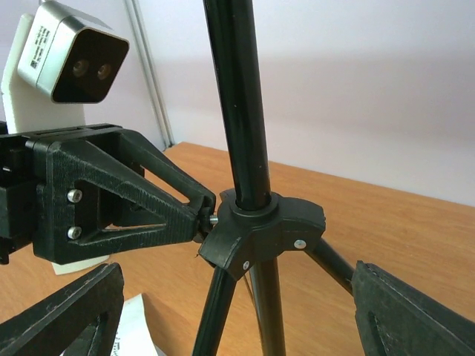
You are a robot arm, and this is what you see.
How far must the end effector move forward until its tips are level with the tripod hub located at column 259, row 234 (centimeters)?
4.5 centimeters
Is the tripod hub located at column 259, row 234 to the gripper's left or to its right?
right
